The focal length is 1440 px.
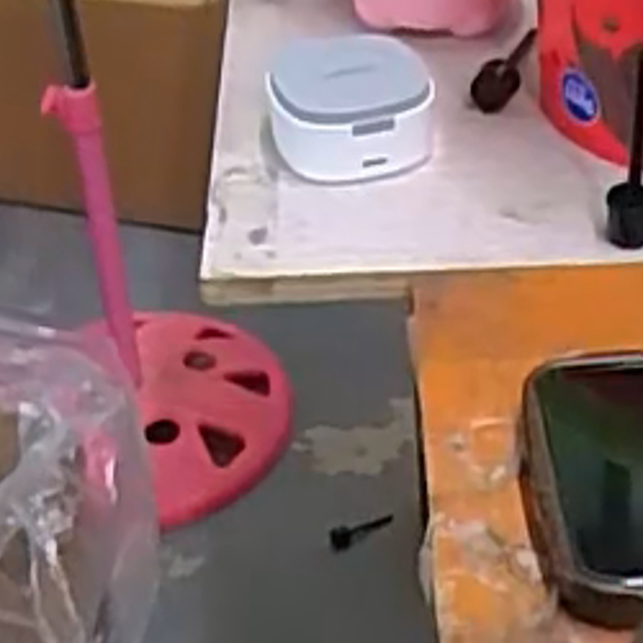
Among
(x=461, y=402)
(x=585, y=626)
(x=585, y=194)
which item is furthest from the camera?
(x=585, y=194)

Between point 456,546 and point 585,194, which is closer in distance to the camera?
point 456,546

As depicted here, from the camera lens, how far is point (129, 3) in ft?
5.106

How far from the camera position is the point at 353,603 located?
1.264m

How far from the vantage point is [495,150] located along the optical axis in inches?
19.36

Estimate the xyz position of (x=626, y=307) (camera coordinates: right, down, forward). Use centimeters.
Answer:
(8.6, -0.4, 40.7)

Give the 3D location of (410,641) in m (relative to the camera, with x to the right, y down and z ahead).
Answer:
(0.073, 0.261, 1.218)

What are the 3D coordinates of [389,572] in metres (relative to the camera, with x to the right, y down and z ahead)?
(0.059, 0.217, 1.285)

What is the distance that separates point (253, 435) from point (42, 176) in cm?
50.6

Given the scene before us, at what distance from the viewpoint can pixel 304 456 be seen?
4.662 feet

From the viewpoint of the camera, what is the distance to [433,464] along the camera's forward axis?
1.218 feet

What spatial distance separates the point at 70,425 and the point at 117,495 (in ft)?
0.145

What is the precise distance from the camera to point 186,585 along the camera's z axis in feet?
4.279

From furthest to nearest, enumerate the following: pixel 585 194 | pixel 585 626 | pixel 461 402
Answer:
pixel 585 194, pixel 461 402, pixel 585 626

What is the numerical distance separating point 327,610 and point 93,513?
542 mm

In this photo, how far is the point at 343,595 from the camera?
1.270m

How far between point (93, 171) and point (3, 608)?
644mm

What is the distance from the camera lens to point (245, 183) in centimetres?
47.7

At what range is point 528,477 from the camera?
0.353 meters

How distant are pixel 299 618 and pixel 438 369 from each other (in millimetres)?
893

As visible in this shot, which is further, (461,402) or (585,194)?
(585,194)

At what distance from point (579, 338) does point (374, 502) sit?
95.4 centimetres
